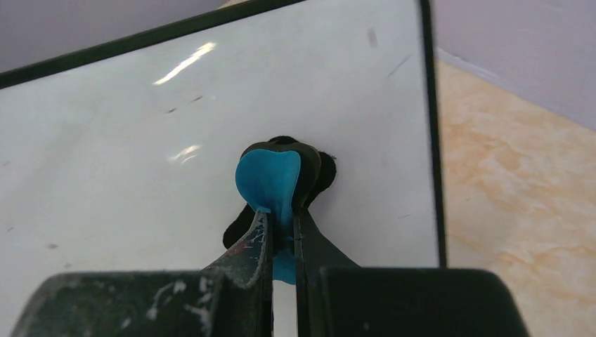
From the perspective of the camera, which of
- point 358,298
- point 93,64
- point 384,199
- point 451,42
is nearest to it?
point 358,298

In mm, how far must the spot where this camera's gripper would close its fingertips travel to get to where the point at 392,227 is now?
52

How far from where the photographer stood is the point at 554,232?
10.08 inches

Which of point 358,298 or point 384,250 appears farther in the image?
point 384,250

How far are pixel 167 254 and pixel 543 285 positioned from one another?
10.92 inches

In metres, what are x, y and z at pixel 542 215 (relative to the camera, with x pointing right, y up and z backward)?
(0.214, -0.040, -0.264)

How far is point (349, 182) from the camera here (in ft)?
0.468

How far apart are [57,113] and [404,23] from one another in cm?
14.7

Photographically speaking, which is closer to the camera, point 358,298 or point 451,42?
point 358,298

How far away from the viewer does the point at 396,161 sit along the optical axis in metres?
0.140

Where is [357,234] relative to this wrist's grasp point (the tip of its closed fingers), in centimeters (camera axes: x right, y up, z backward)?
(3.3, -1.1, -0.2)

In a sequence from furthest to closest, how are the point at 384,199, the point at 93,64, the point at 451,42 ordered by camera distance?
the point at 451,42 → the point at 384,199 → the point at 93,64

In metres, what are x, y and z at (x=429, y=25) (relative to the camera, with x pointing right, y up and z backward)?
(0.054, 0.060, -0.124)

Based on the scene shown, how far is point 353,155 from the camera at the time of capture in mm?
139

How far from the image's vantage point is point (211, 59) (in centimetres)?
12.1

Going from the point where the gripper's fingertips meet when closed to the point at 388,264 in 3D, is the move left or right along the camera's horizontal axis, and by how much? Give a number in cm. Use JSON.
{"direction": "right", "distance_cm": 5.2}

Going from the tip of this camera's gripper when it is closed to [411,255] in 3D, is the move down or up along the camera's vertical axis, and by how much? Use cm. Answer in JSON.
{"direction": "down", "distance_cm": 2.4}

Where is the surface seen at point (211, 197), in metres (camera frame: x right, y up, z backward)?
(-0.041, -0.013, -0.142)

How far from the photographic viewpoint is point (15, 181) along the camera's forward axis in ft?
0.448

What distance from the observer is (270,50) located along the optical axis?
121 mm

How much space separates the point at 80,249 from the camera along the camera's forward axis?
15.4cm

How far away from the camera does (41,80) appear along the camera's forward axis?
11.9cm

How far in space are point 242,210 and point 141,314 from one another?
11.4cm

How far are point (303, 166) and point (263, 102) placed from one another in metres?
0.032

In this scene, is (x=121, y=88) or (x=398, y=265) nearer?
(x=121, y=88)

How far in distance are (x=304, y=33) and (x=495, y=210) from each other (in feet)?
0.814

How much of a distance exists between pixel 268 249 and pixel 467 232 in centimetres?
23.4
